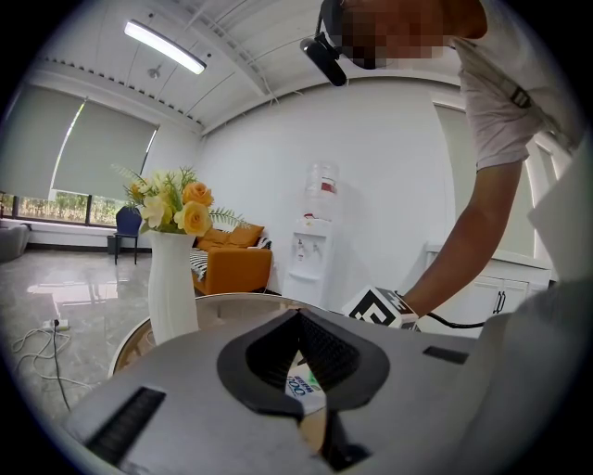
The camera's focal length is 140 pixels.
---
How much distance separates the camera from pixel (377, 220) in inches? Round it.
42 inches
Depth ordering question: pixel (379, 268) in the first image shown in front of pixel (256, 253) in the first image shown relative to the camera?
yep
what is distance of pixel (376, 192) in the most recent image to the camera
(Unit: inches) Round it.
43 inches
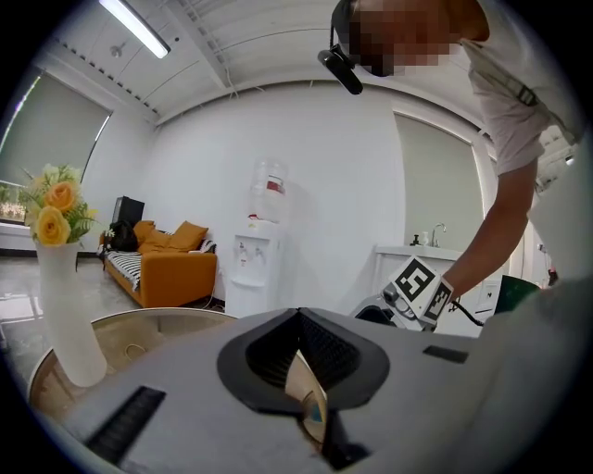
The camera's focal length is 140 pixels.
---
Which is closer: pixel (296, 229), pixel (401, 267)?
pixel (401, 267)
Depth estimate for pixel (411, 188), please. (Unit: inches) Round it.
45 inches
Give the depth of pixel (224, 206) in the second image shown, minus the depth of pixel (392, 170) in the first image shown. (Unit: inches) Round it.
11 inches
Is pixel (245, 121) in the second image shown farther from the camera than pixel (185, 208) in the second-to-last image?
yep
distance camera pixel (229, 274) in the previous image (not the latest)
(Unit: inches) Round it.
41 inches
